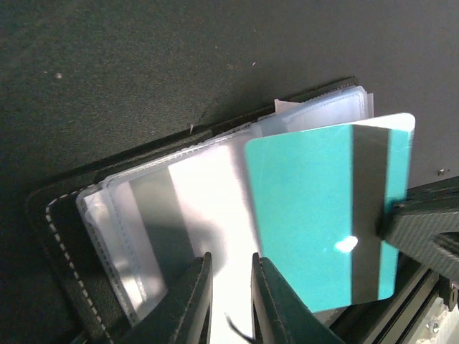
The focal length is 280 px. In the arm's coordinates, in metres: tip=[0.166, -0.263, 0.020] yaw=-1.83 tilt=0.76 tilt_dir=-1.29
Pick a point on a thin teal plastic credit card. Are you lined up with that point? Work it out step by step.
Thin teal plastic credit card: pixel (325, 184)
Spot straight below the gripper: (221, 266)
Offset right in the image ≈ 0.028 m
Offset up in the image ≈ 0.029 m
Image right, in the arm's axes = (cos(yaw), sin(yaw)) = (cos(-1.83), sin(-1.83)) = (-0.256, -0.967)
Image up, in the arm's axes = (-sin(yaw), cos(yaw)) = (0.967, -0.256)
Move = offset right * image right + offset up * image up = 0.028 * (-0.256, -0.967) + 0.029 * (0.967, -0.256) = (0.021, -0.035) m
Goal = tip + move = (0.166, -0.263) + (0.021, -0.035) = (0.187, -0.298) m
Length of the move = sqrt(0.021^2 + (-0.035)^2) = 0.041 m
Lined up (within 0.02 m)? 0.041 >= 0.02, so no
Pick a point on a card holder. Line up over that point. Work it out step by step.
Card holder: pixel (51, 211)
Spot straight below the gripper: (221, 266)
Offset right in the image ≈ -0.050 m
Offset up in the image ≈ 0.025 m
Image right, in the arm's axes = (cos(yaw), sin(yaw)) = (cos(-1.83), sin(-1.83)) = (-0.256, -0.967)
Image up, in the arm's axes = (-sin(yaw), cos(yaw)) = (0.967, -0.256)
Move = offset right * image right + offset up * image up = -0.050 * (-0.256, -0.967) + 0.025 * (0.967, -0.256) = (0.037, 0.042) m
Goal = tip + move = (0.166, -0.263) + (0.037, 0.042) = (0.203, -0.221) m
Length of the move = sqrt(0.037^2 + 0.042^2) = 0.056 m
Already lined up (within 0.02 m)? 0.056 >= 0.02, so no
